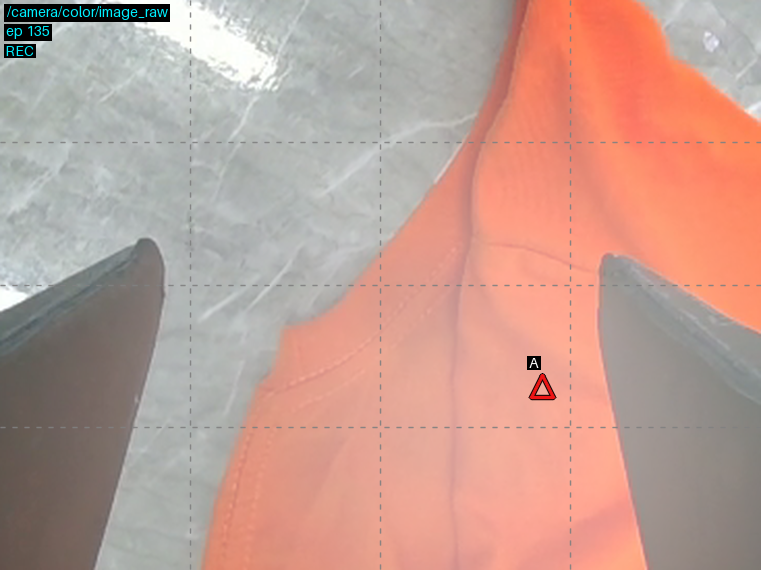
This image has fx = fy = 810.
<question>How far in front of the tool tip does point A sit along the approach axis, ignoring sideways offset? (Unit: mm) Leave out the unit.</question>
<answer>44</answer>
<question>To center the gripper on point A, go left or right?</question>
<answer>right</answer>
